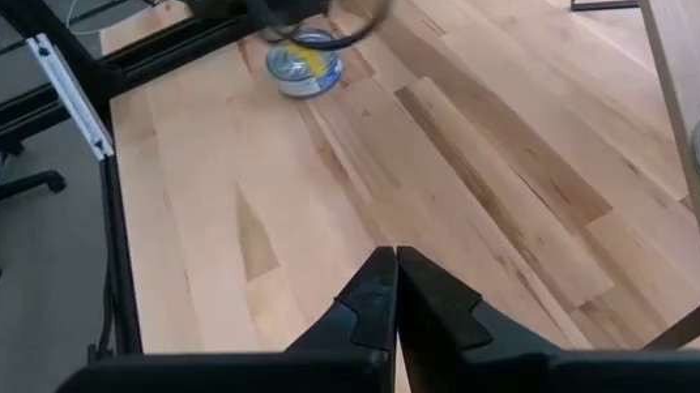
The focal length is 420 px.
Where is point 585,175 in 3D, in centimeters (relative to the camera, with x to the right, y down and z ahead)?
(20.6, -1.8, 36.4)

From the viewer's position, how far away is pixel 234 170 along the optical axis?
454 millimetres

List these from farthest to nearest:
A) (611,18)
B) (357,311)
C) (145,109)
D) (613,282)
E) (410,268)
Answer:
(145,109), (611,18), (613,282), (410,268), (357,311)

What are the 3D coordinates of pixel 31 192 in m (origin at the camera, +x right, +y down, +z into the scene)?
(-1.359, -0.017, 1.826)

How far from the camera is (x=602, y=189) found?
1.158 feet

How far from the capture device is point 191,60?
0.58 metres

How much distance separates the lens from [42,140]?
2.01m

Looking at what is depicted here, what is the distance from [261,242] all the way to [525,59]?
336 mm

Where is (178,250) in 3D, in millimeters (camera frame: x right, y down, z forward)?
(-166, 52, 414)

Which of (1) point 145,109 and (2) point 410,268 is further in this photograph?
(1) point 145,109

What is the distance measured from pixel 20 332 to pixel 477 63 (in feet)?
5.60

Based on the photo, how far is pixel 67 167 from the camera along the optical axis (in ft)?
6.11

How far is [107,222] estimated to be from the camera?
0.45 metres

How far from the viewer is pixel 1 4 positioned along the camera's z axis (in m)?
0.46

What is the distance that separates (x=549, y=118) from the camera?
404mm

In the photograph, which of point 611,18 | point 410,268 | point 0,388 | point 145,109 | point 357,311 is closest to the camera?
point 357,311

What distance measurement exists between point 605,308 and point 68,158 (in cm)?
215.7

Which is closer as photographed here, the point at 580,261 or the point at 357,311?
the point at 357,311

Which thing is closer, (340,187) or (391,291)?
(391,291)

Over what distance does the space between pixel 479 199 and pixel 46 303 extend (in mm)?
1660

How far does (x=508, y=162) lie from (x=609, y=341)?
0.17 metres

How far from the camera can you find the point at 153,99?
1.813 feet

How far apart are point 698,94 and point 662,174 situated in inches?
6.45
